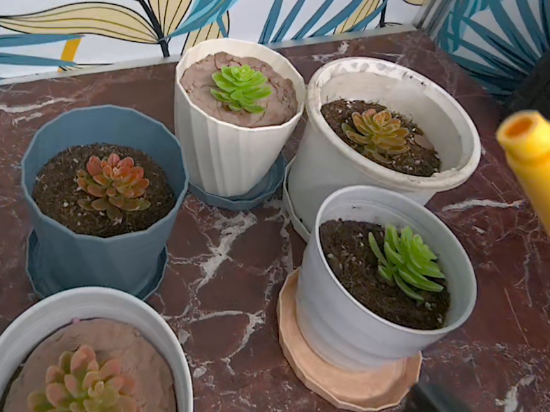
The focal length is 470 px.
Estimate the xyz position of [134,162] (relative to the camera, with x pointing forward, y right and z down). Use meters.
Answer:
(0.418, -0.131, -0.038)

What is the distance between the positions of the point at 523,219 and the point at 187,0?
1.686 feet

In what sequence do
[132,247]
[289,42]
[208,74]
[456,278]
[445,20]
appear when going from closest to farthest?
[132,247], [456,278], [208,74], [289,42], [445,20]

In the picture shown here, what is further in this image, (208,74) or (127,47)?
(127,47)

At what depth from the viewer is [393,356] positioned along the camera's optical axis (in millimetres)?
410

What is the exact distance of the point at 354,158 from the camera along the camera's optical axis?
43.1cm

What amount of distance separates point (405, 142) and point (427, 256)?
0.13 m

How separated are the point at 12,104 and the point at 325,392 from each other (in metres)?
0.46

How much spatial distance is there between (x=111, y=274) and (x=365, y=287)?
0.21 m

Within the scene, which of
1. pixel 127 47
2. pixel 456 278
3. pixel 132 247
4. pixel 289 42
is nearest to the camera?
pixel 132 247

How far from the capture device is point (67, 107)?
0.55 meters

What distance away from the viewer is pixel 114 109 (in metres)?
0.41

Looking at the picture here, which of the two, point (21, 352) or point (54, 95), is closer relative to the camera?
point (21, 352)

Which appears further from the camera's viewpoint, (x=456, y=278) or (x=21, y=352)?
(x=456, y=278)

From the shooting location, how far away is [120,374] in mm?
301

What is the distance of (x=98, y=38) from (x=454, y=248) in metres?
0.49

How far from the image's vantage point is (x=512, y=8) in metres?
0.83

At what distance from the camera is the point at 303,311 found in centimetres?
44.3

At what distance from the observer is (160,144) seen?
0.41m

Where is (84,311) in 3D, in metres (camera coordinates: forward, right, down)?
(0.316, -0.132, 0.068)

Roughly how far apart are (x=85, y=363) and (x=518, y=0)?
33.02 inches

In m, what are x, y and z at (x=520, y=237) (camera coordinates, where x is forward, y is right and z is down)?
(0.656, 0.288, 0.028)

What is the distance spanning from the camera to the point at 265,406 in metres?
0.43
